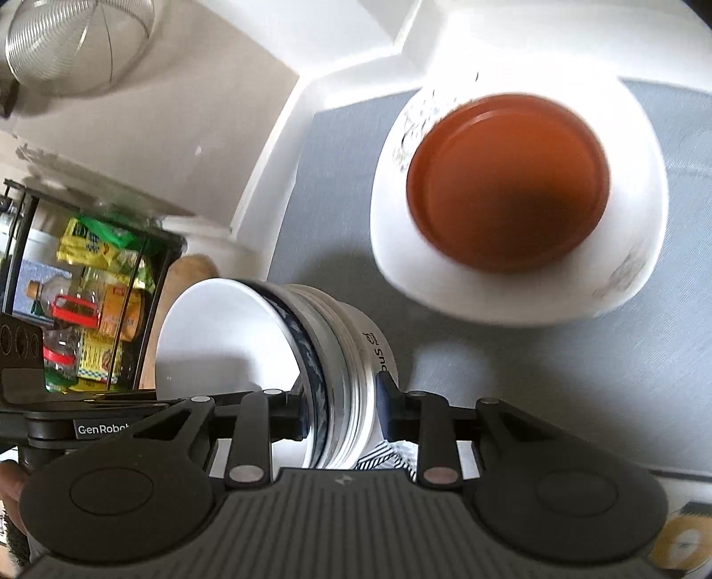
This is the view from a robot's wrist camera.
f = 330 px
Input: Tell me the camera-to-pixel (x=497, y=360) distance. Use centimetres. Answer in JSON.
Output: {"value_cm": 19.6}
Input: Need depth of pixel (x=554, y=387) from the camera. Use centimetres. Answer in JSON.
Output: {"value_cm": 16.9}
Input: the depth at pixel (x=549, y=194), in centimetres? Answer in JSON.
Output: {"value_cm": 18.5}
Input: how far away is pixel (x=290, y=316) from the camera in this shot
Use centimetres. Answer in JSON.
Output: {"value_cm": 12.6}
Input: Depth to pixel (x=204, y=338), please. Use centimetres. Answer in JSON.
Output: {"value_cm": 18.1}
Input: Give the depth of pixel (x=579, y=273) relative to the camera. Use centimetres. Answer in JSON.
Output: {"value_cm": 15.9}
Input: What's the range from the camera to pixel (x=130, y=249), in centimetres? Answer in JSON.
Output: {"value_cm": 50.8}
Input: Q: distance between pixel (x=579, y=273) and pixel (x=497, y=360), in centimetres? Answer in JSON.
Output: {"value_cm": 7.7}
